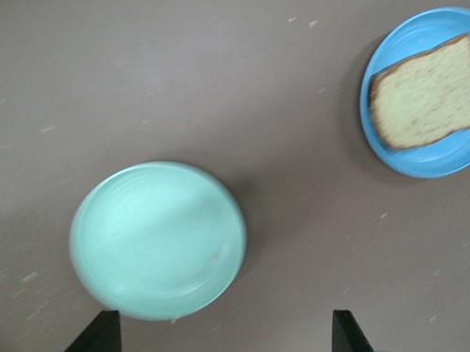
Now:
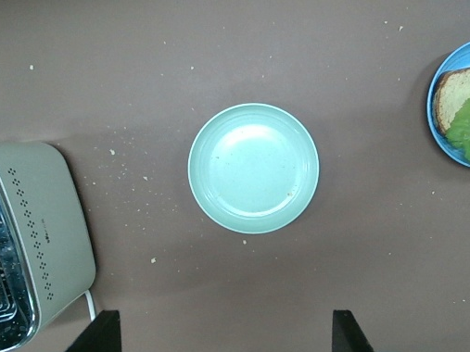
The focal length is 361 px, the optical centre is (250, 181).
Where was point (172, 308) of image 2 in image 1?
out of view
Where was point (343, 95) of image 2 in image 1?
[255, 124]
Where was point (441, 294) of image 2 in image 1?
[408, 318]
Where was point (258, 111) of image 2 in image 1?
[149, 170]
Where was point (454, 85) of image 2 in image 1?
[389, 91]
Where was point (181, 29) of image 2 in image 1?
[15, 79]
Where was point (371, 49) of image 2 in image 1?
[279, 58]
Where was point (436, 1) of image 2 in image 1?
out of view
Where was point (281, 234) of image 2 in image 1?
[215, 302]
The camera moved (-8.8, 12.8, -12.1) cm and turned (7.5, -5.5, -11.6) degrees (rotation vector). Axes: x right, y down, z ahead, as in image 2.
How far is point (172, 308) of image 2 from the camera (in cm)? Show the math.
Same point in image 1: out of view, so can't triangulate
Depth ≈ 58.7 cm
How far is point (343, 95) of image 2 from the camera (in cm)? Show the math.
Same point in image 1: (255, 124)
Lens distortion: small
Corrected for the turn = (255, 124) rotated by (-7.5, 5.5, 11.6) degrees = (296, 177)
Parallax in y = 177 − 95 = 82 px
Pixels from centre = 177 − 181 = -4 px
Depth = (focal length × move down − pixels from centre × move ahead) ÷ parallax = (361 × 12.8 − (-4) × (-12.1)) ÷ 82 = (4620.8 − 48.4) ÷ 82 = 4572.4 ÷ 82 = 55.8 cm
